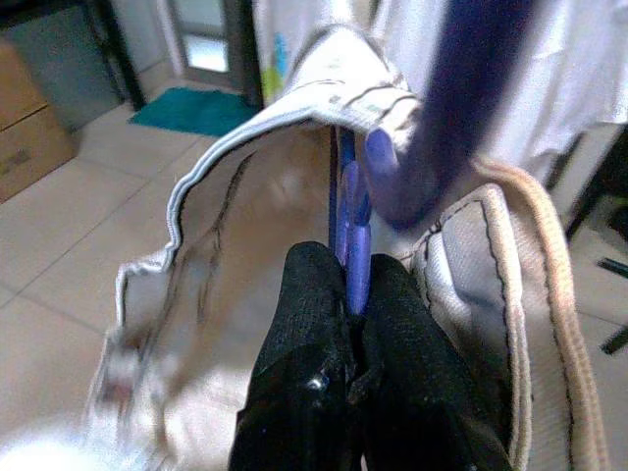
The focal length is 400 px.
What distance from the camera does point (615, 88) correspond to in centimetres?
49.8

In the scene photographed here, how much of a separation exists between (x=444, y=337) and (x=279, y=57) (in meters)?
0.785

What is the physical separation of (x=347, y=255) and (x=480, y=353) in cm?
3.4

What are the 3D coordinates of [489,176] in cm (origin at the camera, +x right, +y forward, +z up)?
(3.8, 8.6, 1.2)

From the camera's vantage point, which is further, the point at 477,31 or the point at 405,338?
the point at 477,31

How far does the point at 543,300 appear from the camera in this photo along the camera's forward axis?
0.075 m

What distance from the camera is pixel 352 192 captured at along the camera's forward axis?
0.083 meters

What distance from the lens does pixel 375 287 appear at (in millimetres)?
76

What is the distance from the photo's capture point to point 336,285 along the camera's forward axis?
0.075 meters

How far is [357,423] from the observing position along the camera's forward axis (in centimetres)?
6.0

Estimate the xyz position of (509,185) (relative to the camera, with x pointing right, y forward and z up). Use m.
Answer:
(0.041, 0.083, 0.009)

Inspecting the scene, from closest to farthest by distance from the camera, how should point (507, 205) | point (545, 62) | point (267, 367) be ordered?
point (267, 367) → point (507, 205) → point (545, 62)

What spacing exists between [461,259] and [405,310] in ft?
0.088

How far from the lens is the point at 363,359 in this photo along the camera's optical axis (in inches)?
2.64

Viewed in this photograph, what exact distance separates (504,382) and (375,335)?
0.030m

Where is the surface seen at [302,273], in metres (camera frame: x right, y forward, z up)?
(-0.002, 0.076, -0.008)

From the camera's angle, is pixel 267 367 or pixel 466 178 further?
pixel 466 178

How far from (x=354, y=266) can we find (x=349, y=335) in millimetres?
14

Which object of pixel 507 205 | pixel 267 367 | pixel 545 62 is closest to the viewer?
pixel 267 367

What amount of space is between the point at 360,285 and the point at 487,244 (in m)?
0.029

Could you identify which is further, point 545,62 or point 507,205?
point 545,62

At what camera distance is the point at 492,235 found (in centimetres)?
8.1

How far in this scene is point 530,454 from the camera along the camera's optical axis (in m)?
0.069
